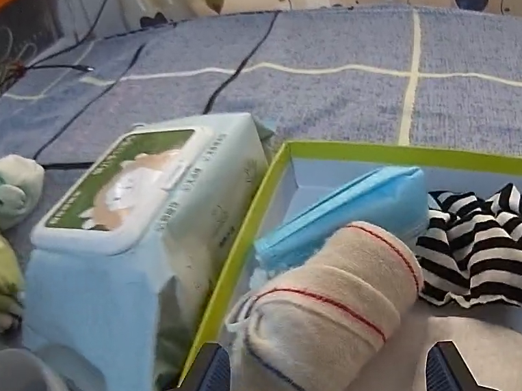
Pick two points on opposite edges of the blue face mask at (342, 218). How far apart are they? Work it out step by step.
True span ≈ 7.8 cm
Edge pixels: (263, 235), (427, 201)
Span in pixels = √((427 − 263)² + (235 − 201)²) = 167 px
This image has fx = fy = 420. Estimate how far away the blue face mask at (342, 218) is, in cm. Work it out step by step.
Depth = focal length × true span / span in pixels = 420 × 7.8 / 167 = 19.6 cm
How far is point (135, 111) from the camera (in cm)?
35.8
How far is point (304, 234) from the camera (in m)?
0.18
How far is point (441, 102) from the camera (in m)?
0.30
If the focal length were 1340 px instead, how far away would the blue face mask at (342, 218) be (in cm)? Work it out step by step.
Depth = focal length × true span / span in pixels = 1340 × 7.8 / 167 = 62.6 cm
